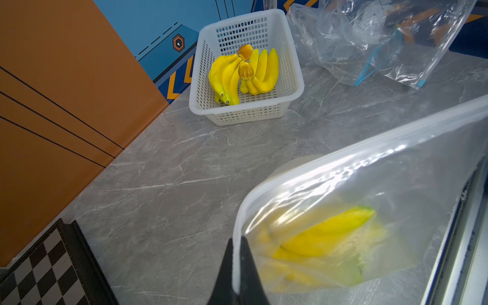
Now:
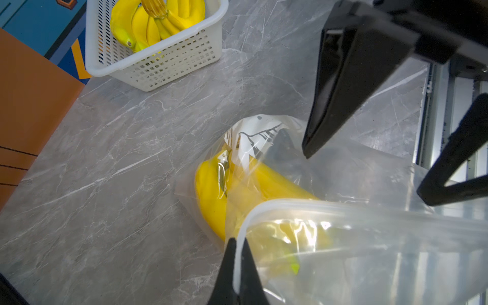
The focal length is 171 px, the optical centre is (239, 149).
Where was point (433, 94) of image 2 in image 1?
[467, 201]
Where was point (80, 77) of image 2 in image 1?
[167, 97]
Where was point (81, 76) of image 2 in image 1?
[168, 97]
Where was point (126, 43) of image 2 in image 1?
[220, 94]
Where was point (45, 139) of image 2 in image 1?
[131, 137]
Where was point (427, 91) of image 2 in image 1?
[461, 198]
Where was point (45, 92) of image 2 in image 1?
[144, 104]
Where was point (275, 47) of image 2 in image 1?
[329, 120]
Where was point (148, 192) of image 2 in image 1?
[204, 206]
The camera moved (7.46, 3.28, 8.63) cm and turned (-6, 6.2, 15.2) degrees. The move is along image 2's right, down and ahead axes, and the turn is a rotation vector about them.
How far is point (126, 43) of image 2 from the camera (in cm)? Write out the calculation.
Same point in image 1: (220, 94)
Lens distortion: small, but non-square pixels can throw off triangulation
Depth by eye: about 30.4 cm
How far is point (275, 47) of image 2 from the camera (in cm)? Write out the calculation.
Same point in image 1: (329, 120)
Lens distortion: small, but non-square pixels can throw off triangulation
Depth by eye: about 35.7 cm
